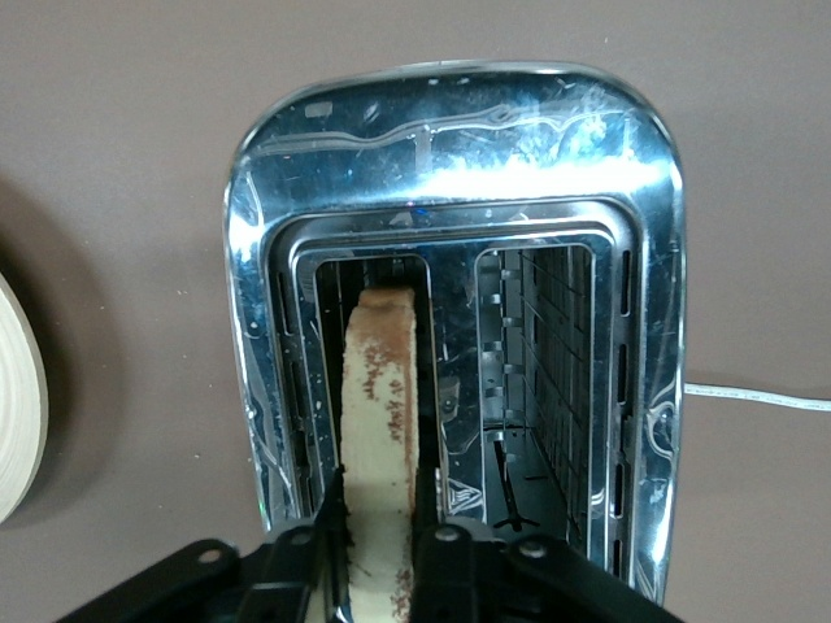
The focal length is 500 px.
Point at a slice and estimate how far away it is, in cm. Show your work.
Pixel: (381, 390)
Edge pixels: (340, 454), (417, 454)
Size in pixels = 417 - 340 = 77 px
Real size ≈ 2.1 cm
Distance = focal length * real size / size in pixels = 500 * 2.1 / 77 = 13.6 cm
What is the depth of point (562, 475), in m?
0.220
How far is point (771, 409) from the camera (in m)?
0.355
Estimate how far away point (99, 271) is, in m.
0.352
